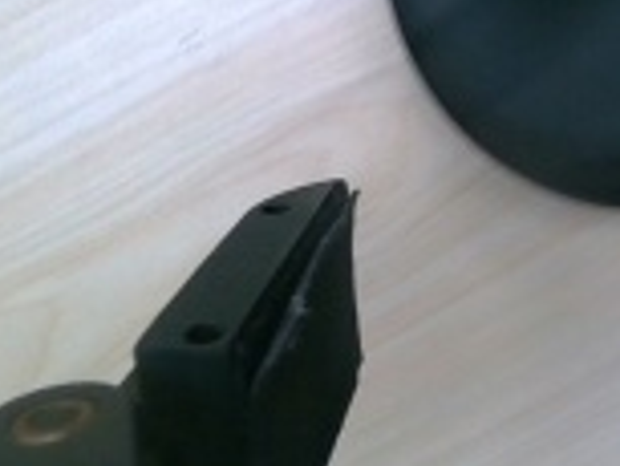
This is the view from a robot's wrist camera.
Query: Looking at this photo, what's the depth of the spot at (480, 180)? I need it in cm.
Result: 26.9 cm
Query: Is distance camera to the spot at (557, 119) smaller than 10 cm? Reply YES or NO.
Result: NO
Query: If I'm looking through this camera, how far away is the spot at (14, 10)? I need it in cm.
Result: 27.2 cm
